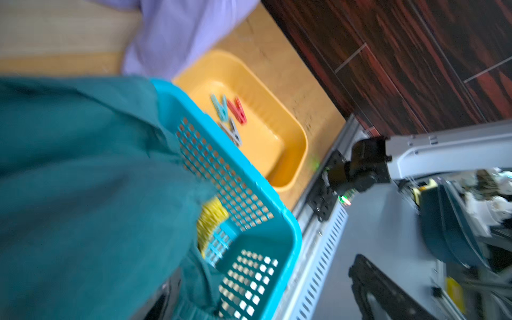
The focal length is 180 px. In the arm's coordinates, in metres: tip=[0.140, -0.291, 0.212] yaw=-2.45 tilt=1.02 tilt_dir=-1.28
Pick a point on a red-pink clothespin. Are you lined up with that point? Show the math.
Red-pink clothespin: pixel (235, 108)
Spot straight below the gripper: (186, 255)
Offset right in the image ≈ 0.050 m
Offset up in the image ≈ 0.248 m
Image right, in the arm's axes = (cos(yaw), sin(yaw)) = (cos(-2.45), sin(-2.45)) = (-0.770, -0.638)
Image up, in the arm's axes = (-sin(yaw), cos(yaw)) = (0.638, -0.770)
Move = offset right × image right + offset up × image up = 0.050 × (-0.770, -0.638) + 0.248 × (0.638, -0.770) = (0.120, -0.223) m
Goal = tip + move = (0.140, -0.291) + (0.120, -0.223) = (0.260, -0.514) m
Length of the move = √(0.120² + (-0.223)²) = 0.253 m
Lined up (within 0.02 m)? 0.253 ≥ 0.02, so no
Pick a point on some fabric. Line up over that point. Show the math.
Fabric: pixel (184, 27)
Spot straight below the gripper: (186, 255)
Offset right in the image ≈ -0.065 m
Offset up in the image ≈ 0.233 m
Image right, in the arm's axes = (cos(yaw), sin(yaw)) = (cos(-2.45), sin(-2.45)) = (-0.770, -0.638)
Image up, in the arm's axes = (-sin(yaw), cos(yaw)) = (0.638, -0.770)
Move = offset right × image right + offset up × image up = -0.065 × (-0.770, -0.638) + 0.233 × (0.638, -0.770) = (0.199, -0.138) m
Goal = tip + move = (0.140, -0.291) + (0.199, -0.138) = (0.339, -0.429) m
Length of the move = √(0.199² + (-0.138)²) = 0.242 m
Lined up already (within 0.02 m)? 0.242 ≥ 0.02, so no
